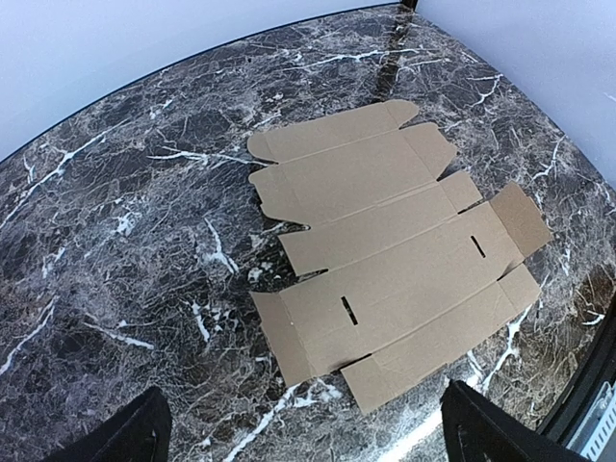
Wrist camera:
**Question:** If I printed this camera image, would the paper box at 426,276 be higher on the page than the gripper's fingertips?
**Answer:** Yes.

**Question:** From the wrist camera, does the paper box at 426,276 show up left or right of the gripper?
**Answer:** Right.

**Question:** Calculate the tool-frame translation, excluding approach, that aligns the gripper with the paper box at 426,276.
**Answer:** Right 130 mm and down 89 mm.

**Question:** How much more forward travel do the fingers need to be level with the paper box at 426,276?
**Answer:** 220 mm.

